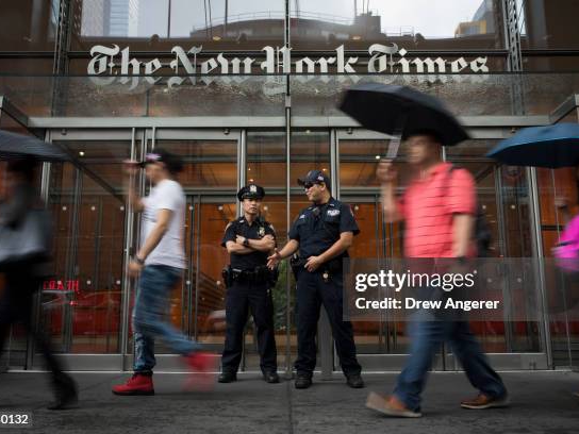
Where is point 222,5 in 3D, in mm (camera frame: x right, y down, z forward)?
(-1051, -3337, 8302)

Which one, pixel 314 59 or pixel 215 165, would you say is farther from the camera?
pixel 314 59

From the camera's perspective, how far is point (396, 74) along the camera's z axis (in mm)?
6263

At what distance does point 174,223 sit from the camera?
3.50 metres

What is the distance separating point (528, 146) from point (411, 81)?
266 centimetres

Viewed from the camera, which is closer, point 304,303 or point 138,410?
point 138,410

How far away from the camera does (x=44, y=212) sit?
3124 millimetres

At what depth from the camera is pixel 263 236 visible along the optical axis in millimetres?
4642

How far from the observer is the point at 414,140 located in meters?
3.12

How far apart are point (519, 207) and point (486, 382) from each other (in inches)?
139

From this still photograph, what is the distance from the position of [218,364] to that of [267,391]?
6.19 ft

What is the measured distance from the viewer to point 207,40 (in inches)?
317

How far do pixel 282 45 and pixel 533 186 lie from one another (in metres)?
4.12

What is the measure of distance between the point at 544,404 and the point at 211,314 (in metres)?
4.17

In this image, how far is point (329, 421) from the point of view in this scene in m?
2.88

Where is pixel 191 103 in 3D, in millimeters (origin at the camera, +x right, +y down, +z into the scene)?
(-1176, -1354, 6274)

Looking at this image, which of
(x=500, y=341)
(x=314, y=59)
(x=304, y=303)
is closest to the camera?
(x=304, y=303)

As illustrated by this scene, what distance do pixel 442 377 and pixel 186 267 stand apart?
3.43 metres

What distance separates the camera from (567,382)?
454 cm

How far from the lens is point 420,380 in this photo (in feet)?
9.15

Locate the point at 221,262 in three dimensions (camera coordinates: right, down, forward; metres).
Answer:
(-0.86, 0.58, 6.71)

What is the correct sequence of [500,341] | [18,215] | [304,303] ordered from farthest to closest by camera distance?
[500,341] > [304,303] > [18,215]
